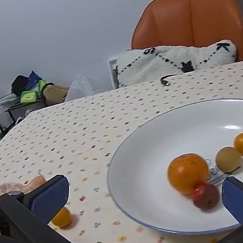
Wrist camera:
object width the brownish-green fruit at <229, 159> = 2.7cm
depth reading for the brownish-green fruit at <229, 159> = 25.1cm
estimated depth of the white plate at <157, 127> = 33.7cm
